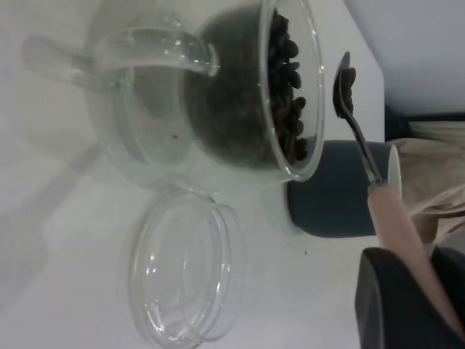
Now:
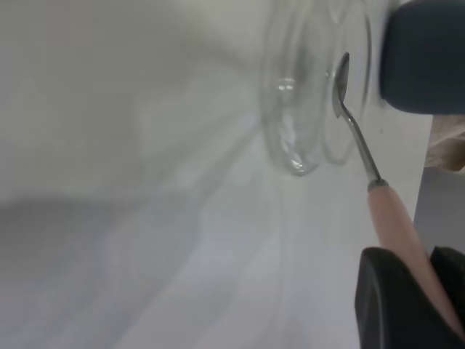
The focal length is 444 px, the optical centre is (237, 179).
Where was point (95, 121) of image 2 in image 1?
out of view
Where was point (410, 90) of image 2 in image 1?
[315, 223]
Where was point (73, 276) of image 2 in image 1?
out of view
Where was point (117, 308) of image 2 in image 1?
out of view
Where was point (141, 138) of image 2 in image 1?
out of view
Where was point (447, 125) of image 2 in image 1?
[407, 204]
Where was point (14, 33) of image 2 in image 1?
out of view
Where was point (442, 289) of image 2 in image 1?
on the gripper
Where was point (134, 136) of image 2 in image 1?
out of view
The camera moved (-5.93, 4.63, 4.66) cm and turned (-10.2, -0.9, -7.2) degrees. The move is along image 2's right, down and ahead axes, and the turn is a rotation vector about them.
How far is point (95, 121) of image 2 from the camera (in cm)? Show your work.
Same point in image 1: out of view, so can't triangulate
Depth by eye ≈ 10.9 cm
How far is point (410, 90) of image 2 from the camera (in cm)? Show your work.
Same point in image 1: (315, 223)
Lens distortion: small
Corrected for the turn = (315, 223) rotated by (10.2, 0.9, 7.2) degrees = (321, 154)
Parallax in x = 321 − 410 = -89 px
Pixels from centre = 321 − 237 = 84 px
Depth = (focal length × move right − pixels from centre × move ahead) / parallax = (444 × (-5.93) − 84 × 4.66) / (-89) = (-2632.92 − 391.44) / (-89) = -3024.36 / (-89) = 34.0 cm
